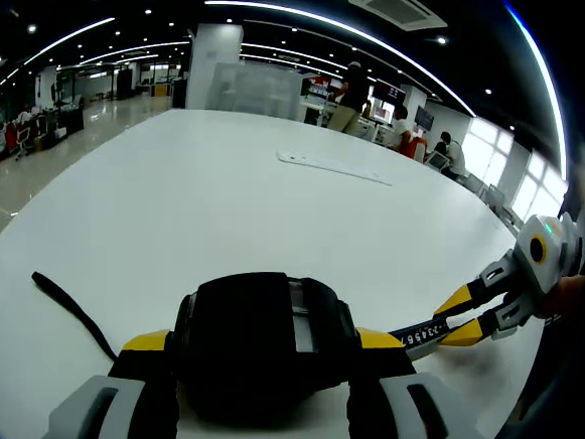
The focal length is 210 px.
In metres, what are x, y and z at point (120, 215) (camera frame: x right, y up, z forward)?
(-0.200, 0.006, 0.190)

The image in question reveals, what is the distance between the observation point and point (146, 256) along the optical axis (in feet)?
0.528

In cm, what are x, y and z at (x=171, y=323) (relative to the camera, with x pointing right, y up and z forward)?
(-8.6, -7.5, 12.3)

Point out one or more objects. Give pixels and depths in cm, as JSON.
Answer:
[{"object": "case", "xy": [265, 340], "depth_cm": 5.9}]

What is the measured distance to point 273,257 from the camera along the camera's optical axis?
0.659 feet

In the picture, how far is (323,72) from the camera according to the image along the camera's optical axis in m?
5.245

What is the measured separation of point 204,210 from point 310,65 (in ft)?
21.865

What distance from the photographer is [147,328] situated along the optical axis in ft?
0.368

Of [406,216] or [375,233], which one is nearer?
[375,233]

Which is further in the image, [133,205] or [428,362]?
[133,205]

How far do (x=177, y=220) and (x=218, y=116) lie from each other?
0.600 meters

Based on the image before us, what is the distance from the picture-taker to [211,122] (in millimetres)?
575

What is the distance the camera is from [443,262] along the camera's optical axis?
263 mm

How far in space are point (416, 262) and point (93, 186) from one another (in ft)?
1.581

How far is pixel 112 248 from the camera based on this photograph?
0.154m

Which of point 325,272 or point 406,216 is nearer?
point 325,272

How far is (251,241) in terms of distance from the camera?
212mm

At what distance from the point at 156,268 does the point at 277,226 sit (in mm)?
136
